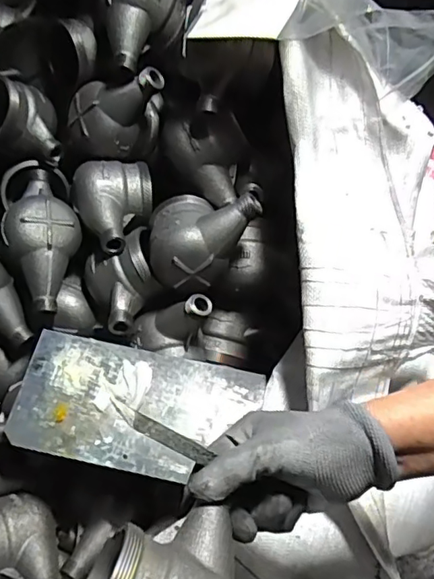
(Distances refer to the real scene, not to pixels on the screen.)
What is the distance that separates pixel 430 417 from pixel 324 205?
21.4cm

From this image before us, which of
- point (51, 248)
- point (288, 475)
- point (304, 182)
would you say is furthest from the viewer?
point (51, 248)

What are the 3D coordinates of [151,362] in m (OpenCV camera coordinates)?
(-0.068, 0.076, 0.561)

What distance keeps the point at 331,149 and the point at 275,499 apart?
1.036 feet

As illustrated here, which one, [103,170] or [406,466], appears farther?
[103,170]

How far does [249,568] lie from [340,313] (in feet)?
0.751

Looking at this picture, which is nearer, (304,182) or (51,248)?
(304,182)

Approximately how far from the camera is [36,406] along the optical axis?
531 millimetres

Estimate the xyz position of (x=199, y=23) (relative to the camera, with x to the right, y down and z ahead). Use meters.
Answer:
(-0.016, -0.240, 0.484)

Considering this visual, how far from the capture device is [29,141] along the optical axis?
23.67 inches

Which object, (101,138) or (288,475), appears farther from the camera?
(101,138)

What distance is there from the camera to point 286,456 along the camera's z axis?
0.345m

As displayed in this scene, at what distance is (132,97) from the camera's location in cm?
55.6

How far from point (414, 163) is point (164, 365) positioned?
1.054 feet

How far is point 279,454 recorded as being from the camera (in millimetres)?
345

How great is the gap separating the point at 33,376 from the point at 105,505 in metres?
0.153

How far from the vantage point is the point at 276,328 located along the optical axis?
637 mm

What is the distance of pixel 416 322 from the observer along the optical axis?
19.77 inches

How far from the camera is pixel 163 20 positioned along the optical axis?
1.787 ft

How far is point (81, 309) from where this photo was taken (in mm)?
589

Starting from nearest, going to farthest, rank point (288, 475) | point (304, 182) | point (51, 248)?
point (288, 475)
point (304, 182)
point (51, 248)

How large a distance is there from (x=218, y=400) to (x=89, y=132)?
31.2cm

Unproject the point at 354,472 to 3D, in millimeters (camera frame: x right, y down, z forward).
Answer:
(89, 119, 354)
